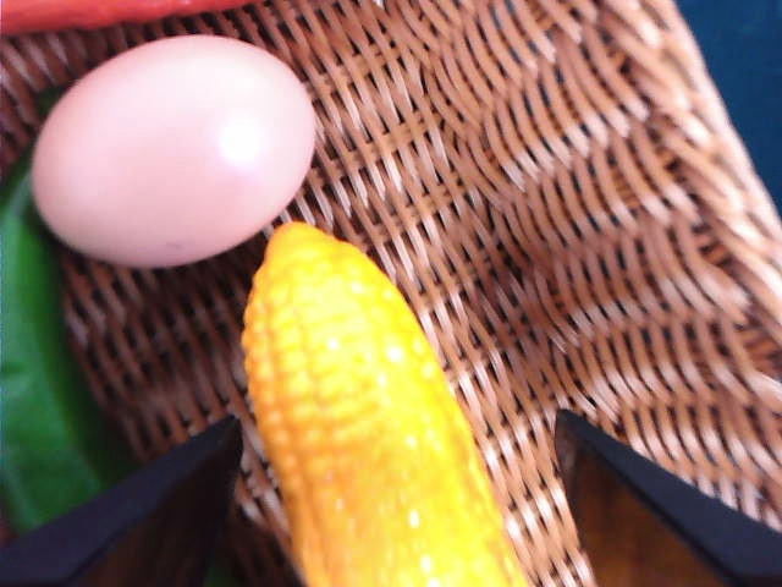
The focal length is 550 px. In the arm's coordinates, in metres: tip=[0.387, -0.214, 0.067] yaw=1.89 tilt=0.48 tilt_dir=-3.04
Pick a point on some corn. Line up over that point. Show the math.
Corn: at (368, 417)
Spot straight below the gripper: (404, 427)
Offset right in the image ~ -0.009 m
Offset up in the image ~ 0.004 m
Image right, in the arm's axes = (cos(yaw), sin(yaw)) = (cos(1.89), sin(1.89)) = (-0.314, 0.949)
Image up, in the arm's axes = (-sin(yaw), cos(yaw)) = (-0.949, -0.314)
Move = offset right * image right + offset up * image up = -0.009 * (-0.314, 0.949) + 0.004 * (-0.949, -0.314) = (-0.001, -0.010) m
Target = tip + move = (0.387, -0.214) + (-0.001, -0.010) = (0.386, -0.224) m
Distance to move = sqrt((-0.001)**2 + (-0.010)**2) = 0.010 m
Lined up before the move (within 0.02 m)? 0.010 < 0.02, so yes
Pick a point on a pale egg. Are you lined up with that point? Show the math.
Pale egg: at (172, 147)
Spot straight below the gripper: (404, 427)
Offset right in the image ~ -0.048 m
Offset up in the image ~ 0.057 m
Image right, in the arm's axes = (cos(yaw), sin(yaw)) = (cos(1.89), sin(1.89)) = (-0.314, 0.949)
Image up, in the arm's axes = (-sin(yaw), cos(yaw)) = (-0.949, -0.314)
Move = offset right * image right + offset up * image up = -0.048 * (-0.314, 0.949) + 0.057 * (-0.949, -0.314) = (-0.039, -0.063) m
Target = tip + move = (0.387, -0.214) + (-0.039, -0.063) = (0.348, -0.277) m
Distance to move = sqrt((-0.039)**2 + (-0.063)**2) = 0.074 m
Lined up (within 0.02 m)? 0.074 >= 0.02, so no
